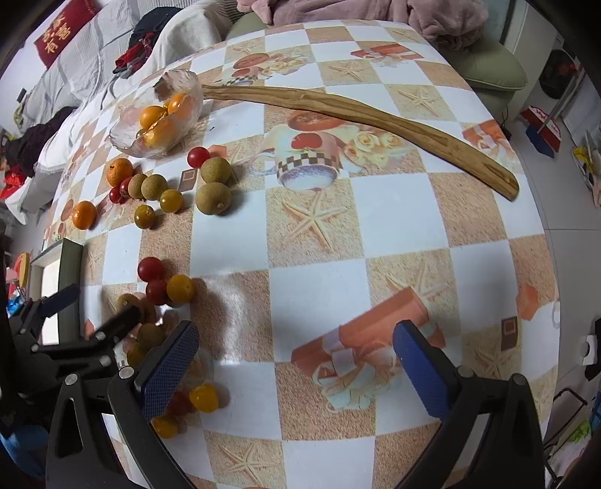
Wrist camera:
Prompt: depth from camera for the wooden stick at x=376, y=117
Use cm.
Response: ~16.5 cm.

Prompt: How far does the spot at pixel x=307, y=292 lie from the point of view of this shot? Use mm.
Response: ~151 mm.

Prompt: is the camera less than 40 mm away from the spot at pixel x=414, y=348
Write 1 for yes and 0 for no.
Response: 0

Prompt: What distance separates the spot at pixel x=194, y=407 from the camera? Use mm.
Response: ~142 mm.

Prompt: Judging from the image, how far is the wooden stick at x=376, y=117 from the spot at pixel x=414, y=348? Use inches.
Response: ~7.1 in.

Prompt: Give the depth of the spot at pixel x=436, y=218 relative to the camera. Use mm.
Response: ~146 mm.

